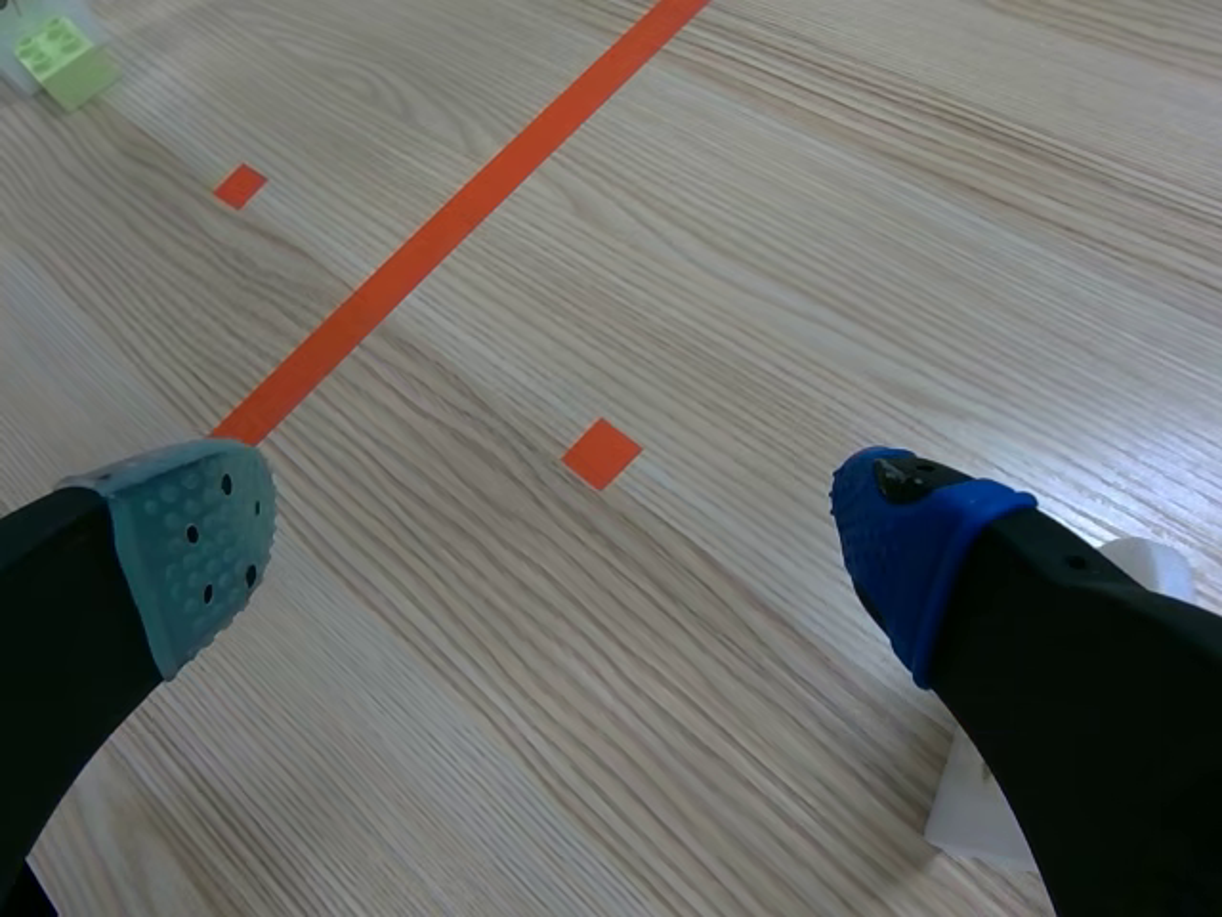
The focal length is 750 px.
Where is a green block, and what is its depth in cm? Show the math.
Pixel: (65, 62)
Opposite edges: (40, 84), (89, 42)
Apparent size = sqrt((89 - 40)^2 + (84 - 42)^2) = 65 px
Actual size ≈ 3.1 cm
Distance = focal length * actual size / apparent size = 750 * 3.1 / 65 = 35.8 cm
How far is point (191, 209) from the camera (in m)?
0.330
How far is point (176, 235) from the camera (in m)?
0.324
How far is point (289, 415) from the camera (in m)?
0.276
